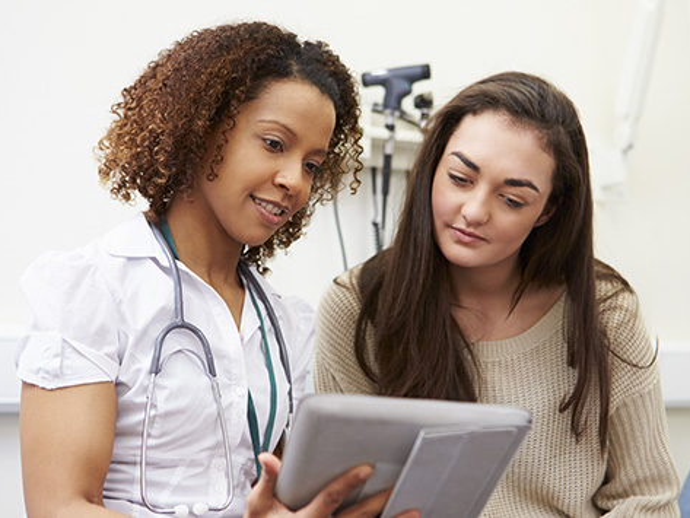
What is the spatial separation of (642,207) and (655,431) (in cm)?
106

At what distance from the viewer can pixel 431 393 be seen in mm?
1295

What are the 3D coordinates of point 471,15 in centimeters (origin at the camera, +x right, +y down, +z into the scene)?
(33, -63, 215)

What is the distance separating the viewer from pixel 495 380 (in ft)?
4.49

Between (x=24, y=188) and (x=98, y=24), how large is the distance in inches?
15.3

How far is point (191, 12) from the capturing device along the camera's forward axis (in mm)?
1878

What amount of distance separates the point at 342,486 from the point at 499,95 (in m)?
0.73

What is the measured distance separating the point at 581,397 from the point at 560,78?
116 cm

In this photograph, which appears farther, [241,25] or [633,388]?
[633,388]

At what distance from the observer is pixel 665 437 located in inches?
55.8

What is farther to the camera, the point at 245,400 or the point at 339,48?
the point at 339,48

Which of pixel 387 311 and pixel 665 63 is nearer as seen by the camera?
pixel 387 311

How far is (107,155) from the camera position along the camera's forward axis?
1.07 m

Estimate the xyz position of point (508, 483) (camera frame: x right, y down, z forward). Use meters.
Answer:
(0.27, 0.37, 1.35)

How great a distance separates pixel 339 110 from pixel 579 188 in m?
0.44

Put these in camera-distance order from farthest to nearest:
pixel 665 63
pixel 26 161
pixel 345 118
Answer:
pixel 665 63 → pixel 26 161 → pixel 345 118

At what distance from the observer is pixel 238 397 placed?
0.99 meters

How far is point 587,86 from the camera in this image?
7.36 ft

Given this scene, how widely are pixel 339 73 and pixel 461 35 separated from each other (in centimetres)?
108

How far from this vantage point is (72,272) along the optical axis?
93 centimetres

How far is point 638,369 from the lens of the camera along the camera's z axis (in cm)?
138

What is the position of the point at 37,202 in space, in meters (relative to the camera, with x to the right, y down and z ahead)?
(-0.63, -0.12, 1.74)

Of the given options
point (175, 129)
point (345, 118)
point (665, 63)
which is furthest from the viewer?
point (665, 63)
